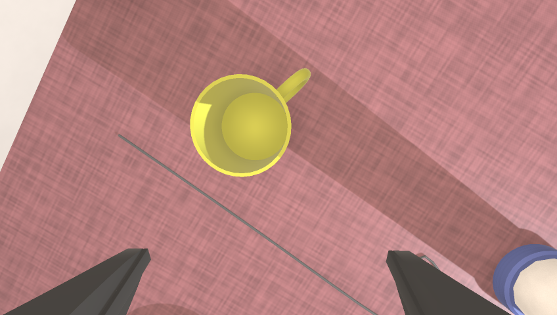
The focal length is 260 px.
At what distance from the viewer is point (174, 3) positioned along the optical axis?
0.291 meters

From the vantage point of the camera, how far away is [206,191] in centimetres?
31.4

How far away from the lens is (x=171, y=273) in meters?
0.329

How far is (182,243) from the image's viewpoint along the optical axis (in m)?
0.323

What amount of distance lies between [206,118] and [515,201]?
359 mm

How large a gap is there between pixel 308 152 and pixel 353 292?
0.184 metres

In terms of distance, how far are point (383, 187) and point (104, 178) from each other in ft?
1.110

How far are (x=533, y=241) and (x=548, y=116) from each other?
0.146m

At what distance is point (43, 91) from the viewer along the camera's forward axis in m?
0.309

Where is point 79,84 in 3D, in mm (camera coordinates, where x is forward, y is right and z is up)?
(306, -236, 86)

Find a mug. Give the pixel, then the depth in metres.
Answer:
(244, 123), 0.299 metres

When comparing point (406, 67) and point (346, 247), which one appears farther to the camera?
point (346, 247)

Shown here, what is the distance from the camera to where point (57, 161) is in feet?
1.045

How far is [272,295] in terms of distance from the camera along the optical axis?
12.83 inches

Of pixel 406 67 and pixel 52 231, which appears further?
pixel 52 231

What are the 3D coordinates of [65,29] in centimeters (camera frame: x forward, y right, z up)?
(30.0, -24.8, 14.9)

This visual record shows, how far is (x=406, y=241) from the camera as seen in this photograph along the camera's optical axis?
12.22 inches
